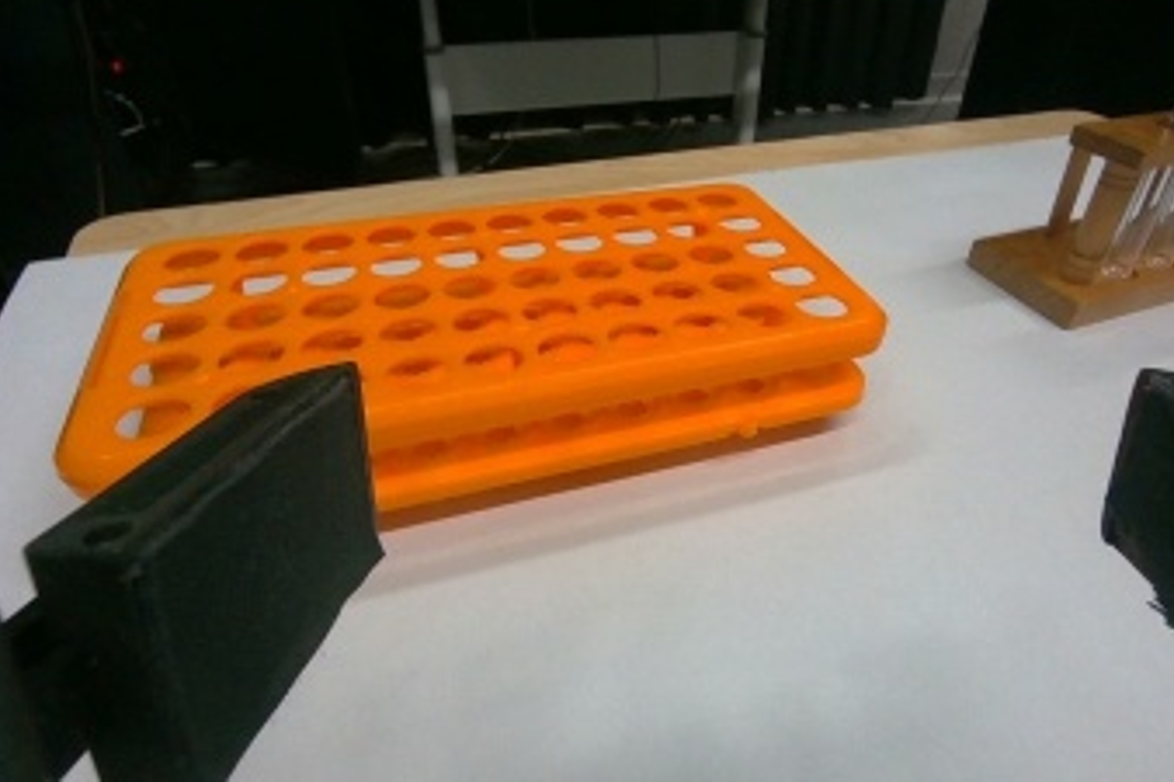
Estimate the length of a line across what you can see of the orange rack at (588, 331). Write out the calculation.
Actual size ≈ 24.2 cm
Opposite edges: (74, 399), (879, 310)
Size in pixels = √((879 - 74)² + (399 - 310)²) = 810 px
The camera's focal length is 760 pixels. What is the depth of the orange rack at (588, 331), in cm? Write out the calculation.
Distance = focal length × actual size / size in pixels = 760 × 24.2 / 810 = 22.7 cm
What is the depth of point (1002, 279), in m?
0.376
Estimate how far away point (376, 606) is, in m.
0.210
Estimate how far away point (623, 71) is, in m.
1.812
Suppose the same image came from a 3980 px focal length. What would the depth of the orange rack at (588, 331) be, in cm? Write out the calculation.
Distance = focal length × actual size / size in pixels = 3980 × 24.2 / 810 = 118.9 cm
